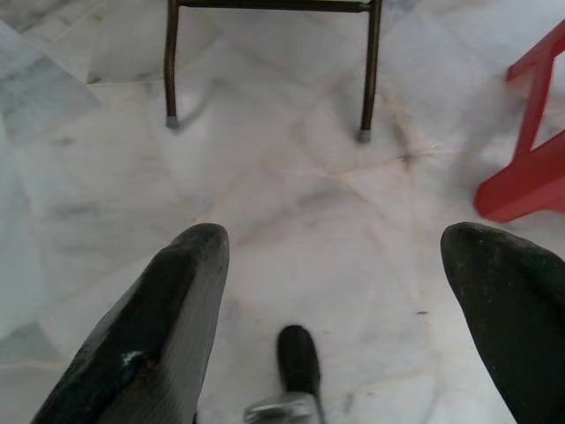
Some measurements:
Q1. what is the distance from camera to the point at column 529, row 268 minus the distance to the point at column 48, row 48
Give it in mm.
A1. -826 mm

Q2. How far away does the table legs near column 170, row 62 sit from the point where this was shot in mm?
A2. 750 mm

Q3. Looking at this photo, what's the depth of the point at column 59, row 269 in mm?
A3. 782 mm

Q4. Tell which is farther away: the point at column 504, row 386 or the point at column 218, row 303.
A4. the point at column 218, row 303

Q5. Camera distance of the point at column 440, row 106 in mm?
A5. 741 mm

